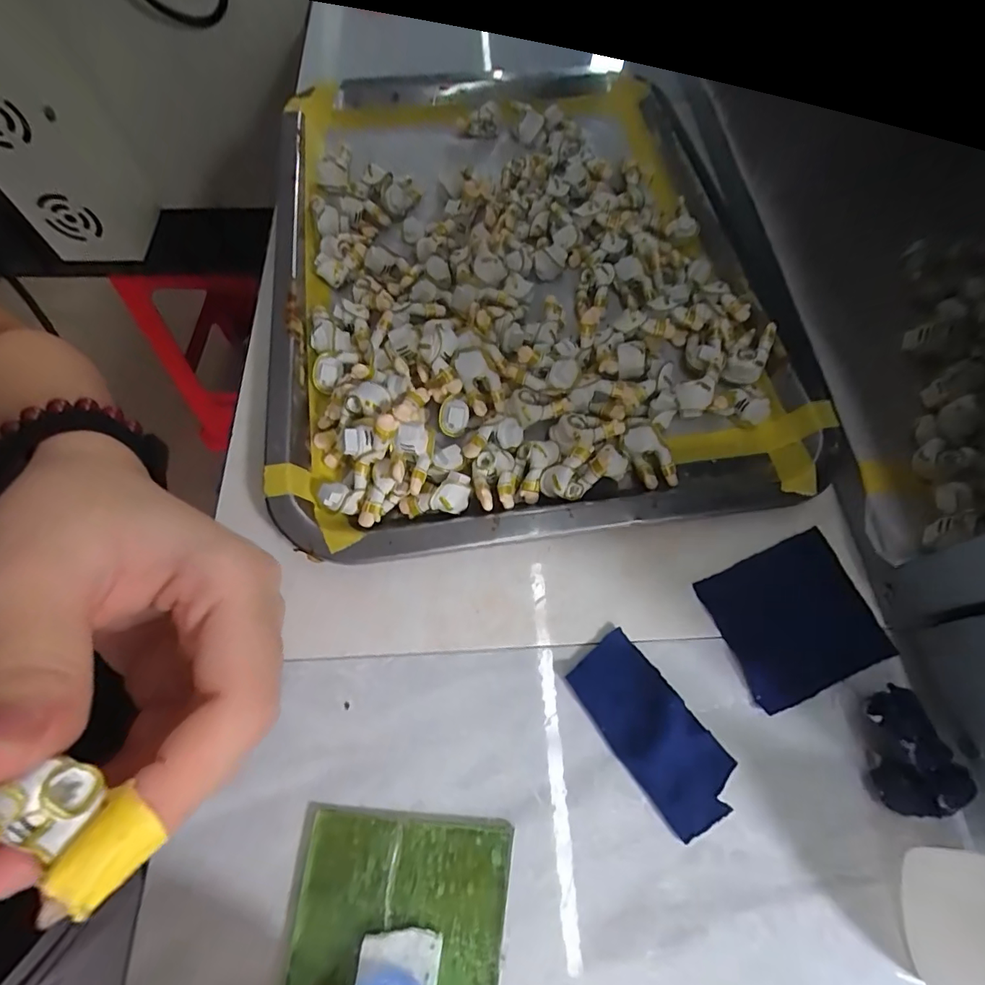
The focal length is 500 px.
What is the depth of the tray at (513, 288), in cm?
28.6
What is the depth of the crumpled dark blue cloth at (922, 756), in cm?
18.0
